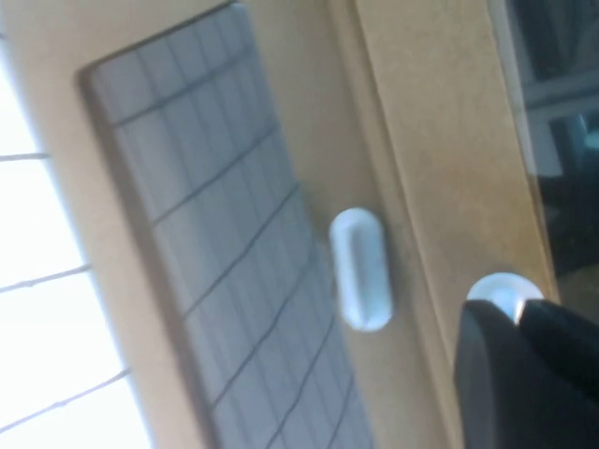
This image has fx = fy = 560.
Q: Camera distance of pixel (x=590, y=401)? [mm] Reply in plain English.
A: Looking through the camera, pixel (x=590, y=401) is about 71 mm away.
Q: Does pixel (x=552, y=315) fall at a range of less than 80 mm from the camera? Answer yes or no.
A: No.
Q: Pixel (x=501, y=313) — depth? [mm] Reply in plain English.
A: Pixel (x=501, y=313) lies at roughly 103 mm from the camera.
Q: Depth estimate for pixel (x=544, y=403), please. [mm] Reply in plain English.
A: The depth of pixel (x=544, y=403) is 69 mm.
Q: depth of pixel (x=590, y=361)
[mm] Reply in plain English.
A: From the lens, pixel (x=590, y=361) is about 86 mm away.
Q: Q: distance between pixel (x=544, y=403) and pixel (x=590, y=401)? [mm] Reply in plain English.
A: Taking depth into account, pixel (x=544, y=403) and pixel (x=590, y=401) are 6 mm apart.
